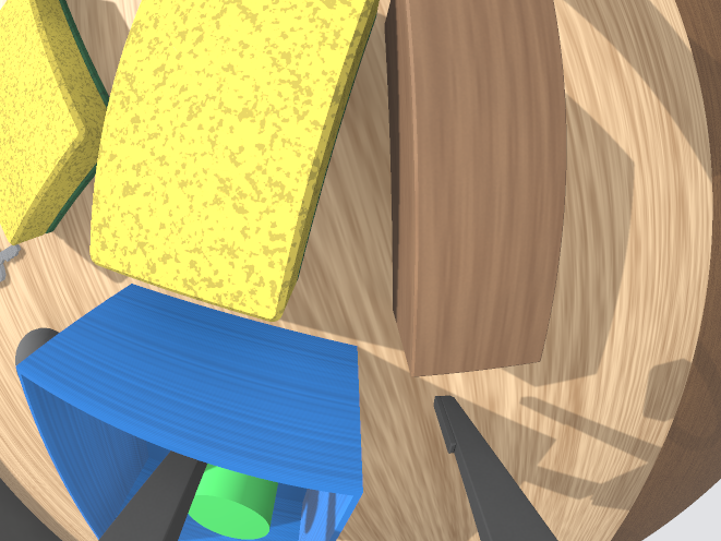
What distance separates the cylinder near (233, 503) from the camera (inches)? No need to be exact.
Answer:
4
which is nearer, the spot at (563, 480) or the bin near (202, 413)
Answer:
bin near (202, 413)
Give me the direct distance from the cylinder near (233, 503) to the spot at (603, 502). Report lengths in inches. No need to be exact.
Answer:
13
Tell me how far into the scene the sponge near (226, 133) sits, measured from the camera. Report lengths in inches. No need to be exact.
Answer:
3
